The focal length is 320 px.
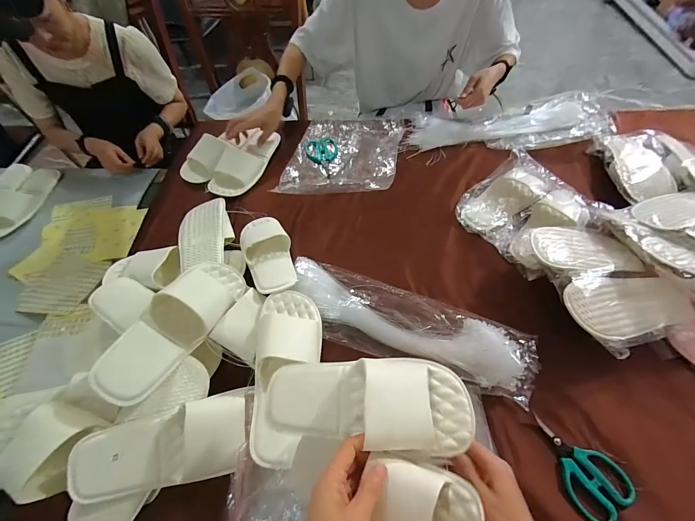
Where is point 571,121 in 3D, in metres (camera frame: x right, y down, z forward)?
(0.591, -0.367, 0.834)

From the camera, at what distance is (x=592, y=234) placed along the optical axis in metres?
0.63

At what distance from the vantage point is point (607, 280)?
54.1 cm

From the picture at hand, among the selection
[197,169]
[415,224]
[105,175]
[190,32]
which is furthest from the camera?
[190,32]

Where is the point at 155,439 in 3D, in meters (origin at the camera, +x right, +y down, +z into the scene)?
(-0.278, 0.259, 0.457)

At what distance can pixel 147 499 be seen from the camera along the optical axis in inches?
17.78

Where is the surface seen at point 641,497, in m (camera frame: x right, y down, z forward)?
(0.407, 0.328, 0.438)

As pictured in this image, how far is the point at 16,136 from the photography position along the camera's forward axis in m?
1.73

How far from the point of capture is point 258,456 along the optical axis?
1.485ft

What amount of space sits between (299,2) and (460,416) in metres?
1.32

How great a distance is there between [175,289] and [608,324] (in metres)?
0.69

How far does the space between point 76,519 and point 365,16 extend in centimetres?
118.0

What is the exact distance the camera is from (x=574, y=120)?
83.4 centimetres

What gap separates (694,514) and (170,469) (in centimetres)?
74.0

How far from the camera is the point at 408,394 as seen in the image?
0.35m

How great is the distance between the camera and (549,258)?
551 millimetres

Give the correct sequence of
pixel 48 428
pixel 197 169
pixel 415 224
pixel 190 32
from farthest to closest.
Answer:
1. pixel 190 32
2. pixel 197 169
3. pixel 415 224
4. pixel 48 428

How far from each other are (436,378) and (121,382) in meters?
0.44

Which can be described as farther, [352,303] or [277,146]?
[277,146]

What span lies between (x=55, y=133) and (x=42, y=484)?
1.05 m

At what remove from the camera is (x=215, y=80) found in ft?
4.37

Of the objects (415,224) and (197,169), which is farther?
(197,169)

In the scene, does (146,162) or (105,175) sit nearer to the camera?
(146,162)
